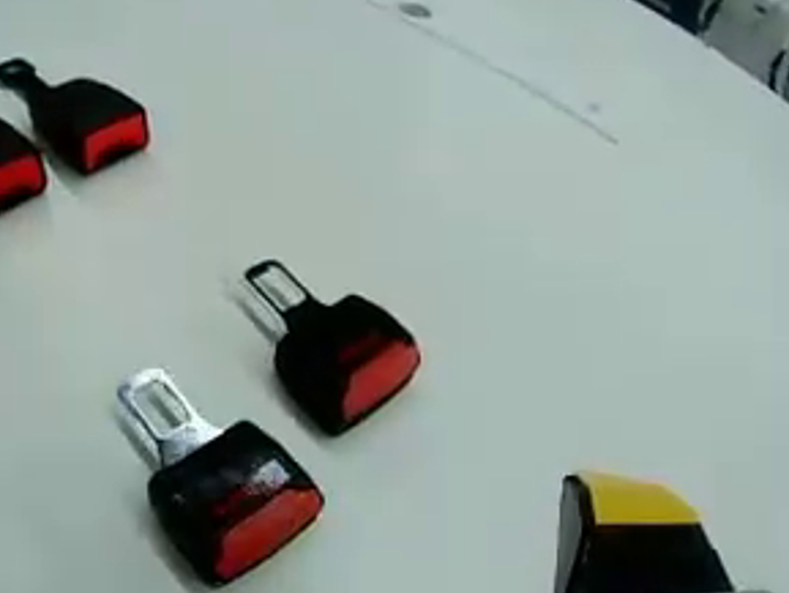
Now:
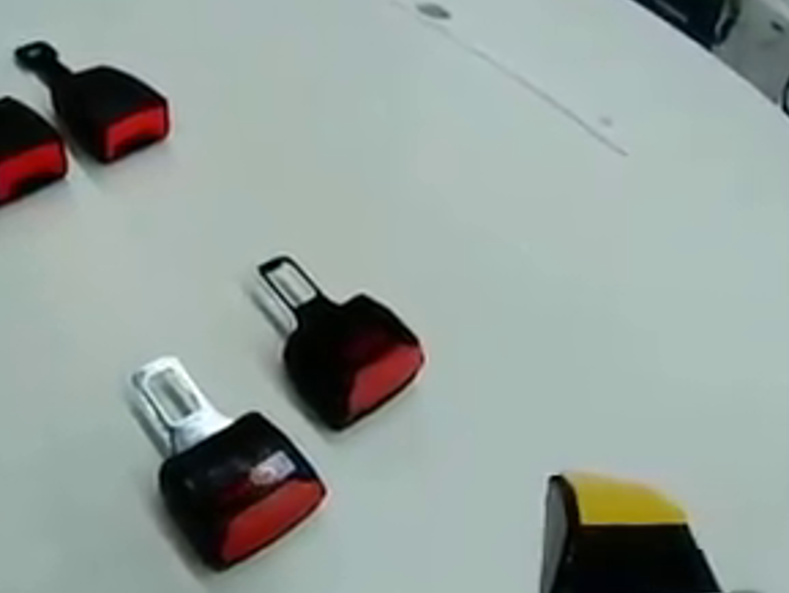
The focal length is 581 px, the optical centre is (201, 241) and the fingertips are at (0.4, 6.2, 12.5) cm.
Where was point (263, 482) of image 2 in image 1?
[257, 492]
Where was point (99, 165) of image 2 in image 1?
[79, 177]
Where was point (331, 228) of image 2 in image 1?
[319, 229]
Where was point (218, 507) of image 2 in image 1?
[211, 520]
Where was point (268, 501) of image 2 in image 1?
[264, 512]
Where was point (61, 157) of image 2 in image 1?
[39, 170]
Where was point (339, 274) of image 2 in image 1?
[329, 279]
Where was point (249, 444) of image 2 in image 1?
[241, 453]
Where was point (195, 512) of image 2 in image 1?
[187, 526]
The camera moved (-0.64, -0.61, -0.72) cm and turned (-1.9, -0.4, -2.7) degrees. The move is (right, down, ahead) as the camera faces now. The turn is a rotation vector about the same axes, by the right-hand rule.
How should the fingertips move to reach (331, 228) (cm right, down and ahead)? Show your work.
In image 1: (319, 229)
Lens distortion: too large to triangulate
Depth by eye ≈ 34.1 cm
Right of the camera ≈ 7.8 cm
Down from the camera ≈ -0.8 cm
Offset = (right, down, depth) - fingertips = (7.8, -0.8, 34.1) - (0.4, 6.2, 12.5) = (7.4, -7.0, 21.6) cm
Between the fingers? no
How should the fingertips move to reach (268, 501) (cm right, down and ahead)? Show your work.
In image 1: (264, 512)
Lens distortion: too large to triangulate
Depth by eye ≈ 20.0 cm
Right of the camera ≈ 2.5 cm
Down from the camera ≈ 9.7 cm
Offset = (right, down, depth) - fingertips = (2.5, 9.7, 20.0) - (0.4, 6.2, 12.5) = (2.1, 3.5, 7.5) cm
Between the fingers? no
